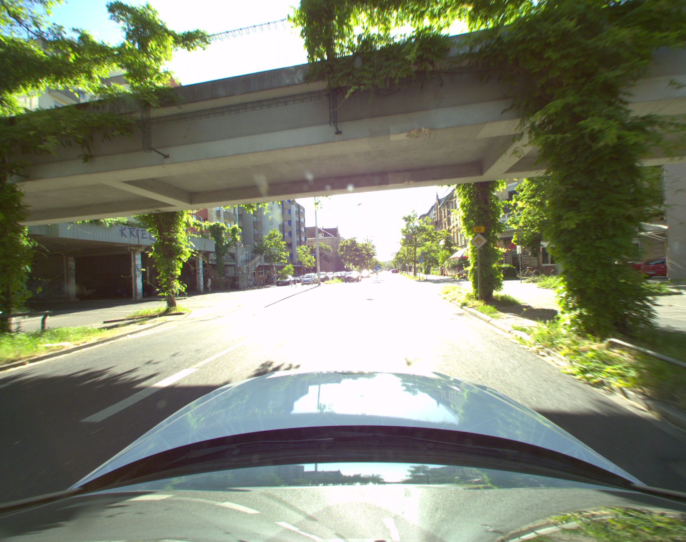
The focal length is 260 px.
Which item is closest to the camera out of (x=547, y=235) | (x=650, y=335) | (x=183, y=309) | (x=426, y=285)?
(x=650, y=335)

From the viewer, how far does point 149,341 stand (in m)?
6.64

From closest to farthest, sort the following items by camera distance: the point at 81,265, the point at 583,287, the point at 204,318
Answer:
the point at 583,287
the point at 204,318
the point at 81,265

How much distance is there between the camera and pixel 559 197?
482 cm

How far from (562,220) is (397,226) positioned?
111 ft

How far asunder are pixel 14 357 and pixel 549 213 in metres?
11.1

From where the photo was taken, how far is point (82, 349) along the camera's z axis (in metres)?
6.17

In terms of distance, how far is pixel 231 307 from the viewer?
13146mm

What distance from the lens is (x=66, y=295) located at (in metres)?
24.4

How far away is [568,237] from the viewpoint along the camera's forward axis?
15.5ft

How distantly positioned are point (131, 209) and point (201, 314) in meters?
5.51

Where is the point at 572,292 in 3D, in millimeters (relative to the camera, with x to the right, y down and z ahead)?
(4224, 436, 4837)

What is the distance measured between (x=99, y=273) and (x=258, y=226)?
27925 millimetres

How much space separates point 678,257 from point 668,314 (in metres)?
10.6

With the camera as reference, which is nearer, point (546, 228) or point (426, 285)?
point (546, 228)

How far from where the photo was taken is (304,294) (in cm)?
1806

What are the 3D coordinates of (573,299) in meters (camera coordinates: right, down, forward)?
(4.14, 0.55, 4.70)

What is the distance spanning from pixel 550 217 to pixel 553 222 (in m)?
0.11

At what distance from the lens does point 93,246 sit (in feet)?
72.9

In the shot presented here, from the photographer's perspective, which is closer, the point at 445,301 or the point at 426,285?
the point at 445,301

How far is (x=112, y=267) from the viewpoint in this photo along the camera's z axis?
32.8 meters

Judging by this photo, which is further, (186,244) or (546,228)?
(186,244)

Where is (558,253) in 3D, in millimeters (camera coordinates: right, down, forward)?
(4102, -309, 5009)
